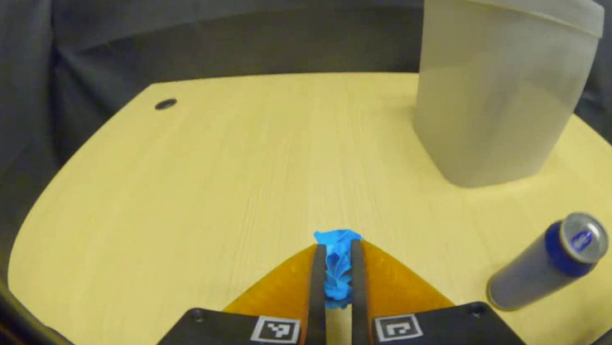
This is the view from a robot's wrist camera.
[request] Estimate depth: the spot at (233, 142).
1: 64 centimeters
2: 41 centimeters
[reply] 2
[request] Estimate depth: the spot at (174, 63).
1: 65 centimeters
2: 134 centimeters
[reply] 1
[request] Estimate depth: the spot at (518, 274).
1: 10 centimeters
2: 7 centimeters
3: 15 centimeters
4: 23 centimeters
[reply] 3
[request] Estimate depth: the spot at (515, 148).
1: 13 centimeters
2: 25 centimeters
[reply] 2
